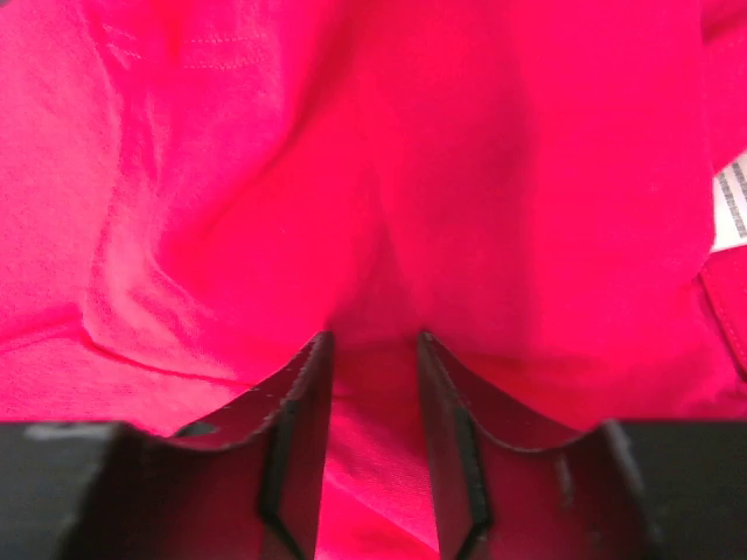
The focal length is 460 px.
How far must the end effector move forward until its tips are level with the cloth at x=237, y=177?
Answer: 0.033 m
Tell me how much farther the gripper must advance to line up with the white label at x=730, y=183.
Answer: 0.021 m
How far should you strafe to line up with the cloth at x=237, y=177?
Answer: left by 0.041 m
